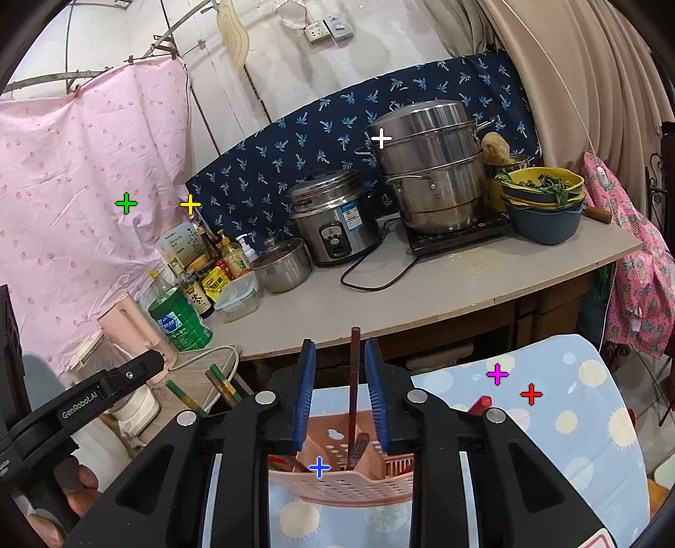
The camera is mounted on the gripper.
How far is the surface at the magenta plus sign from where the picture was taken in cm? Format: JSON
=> {"answer_cm": 32.5}
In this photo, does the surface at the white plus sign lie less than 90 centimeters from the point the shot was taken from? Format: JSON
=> {"answer": true}
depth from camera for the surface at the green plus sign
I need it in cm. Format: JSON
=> {"answer_cm": 69.2}
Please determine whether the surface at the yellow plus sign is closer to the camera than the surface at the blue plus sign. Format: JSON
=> {"answer": false}
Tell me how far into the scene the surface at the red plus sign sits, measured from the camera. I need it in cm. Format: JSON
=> {"answer_cm": 26.7}
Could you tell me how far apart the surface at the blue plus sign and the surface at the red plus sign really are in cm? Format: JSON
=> {"answer_cm": 29.6}
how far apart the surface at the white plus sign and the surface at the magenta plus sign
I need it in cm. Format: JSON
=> {"answer_cm": 55.6}
